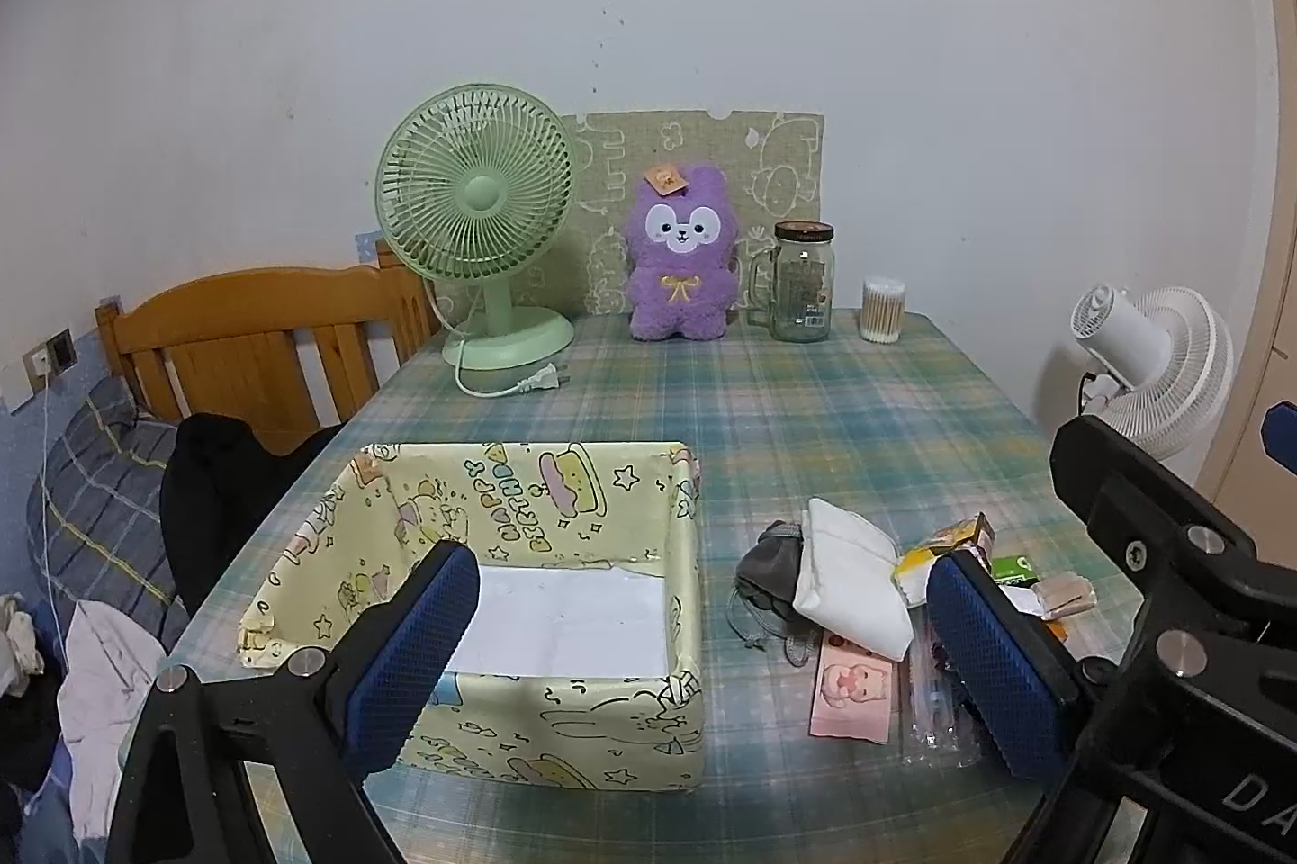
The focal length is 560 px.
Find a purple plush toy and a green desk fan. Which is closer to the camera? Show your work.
Purple plush toy: pixel (681, 237), depth ≈ 64.7 cm
Green desk fan: pixel (476, 172), depth ≈ 48.7 cm
Comparison: 48.7 < 64.7
Answer: green desk fan
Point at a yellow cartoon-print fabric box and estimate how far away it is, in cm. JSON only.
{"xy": [526, 505], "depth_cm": 29.9}
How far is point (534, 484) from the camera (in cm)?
29.5
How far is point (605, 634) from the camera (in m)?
0.280
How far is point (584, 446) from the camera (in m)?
0.290
